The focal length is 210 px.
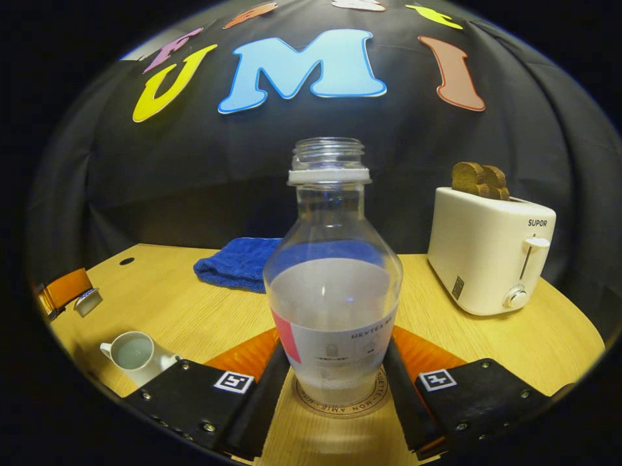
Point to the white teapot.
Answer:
[135, 353]

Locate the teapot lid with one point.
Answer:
(88, 301)

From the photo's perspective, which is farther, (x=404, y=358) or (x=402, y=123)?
(x=402, y=123)

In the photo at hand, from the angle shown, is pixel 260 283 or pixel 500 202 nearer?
pixel 500 202

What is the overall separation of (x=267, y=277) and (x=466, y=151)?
1.433ft

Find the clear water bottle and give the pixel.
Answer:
[332, 291]

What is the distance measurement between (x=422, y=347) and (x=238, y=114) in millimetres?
478

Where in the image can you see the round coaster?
(343, 404)

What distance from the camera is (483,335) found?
0.439 ft

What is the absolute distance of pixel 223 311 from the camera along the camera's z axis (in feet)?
0.763

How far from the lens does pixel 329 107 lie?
0.309m

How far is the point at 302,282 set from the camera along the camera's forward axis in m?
0.076

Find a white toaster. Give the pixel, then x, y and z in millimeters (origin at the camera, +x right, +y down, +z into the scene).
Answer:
[488, 252], at (175, 21, 148)

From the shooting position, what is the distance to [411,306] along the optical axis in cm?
21.7

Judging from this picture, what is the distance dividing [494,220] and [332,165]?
17.9 centimetres

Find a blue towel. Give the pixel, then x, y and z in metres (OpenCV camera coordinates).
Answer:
(236, 262), at (-0.121, 0.052, 0.312)

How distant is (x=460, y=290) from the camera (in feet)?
0.617

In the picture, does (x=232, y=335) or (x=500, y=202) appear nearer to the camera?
(x=500, y=202)

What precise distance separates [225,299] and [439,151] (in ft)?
1.510

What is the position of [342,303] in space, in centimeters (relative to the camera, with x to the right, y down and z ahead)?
(1.1, 3.0, 7.2)

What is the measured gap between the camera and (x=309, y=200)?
7.7 centimetres

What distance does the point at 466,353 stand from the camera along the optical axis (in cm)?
12.1

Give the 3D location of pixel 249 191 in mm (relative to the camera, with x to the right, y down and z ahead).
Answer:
(-121, -92, 385)
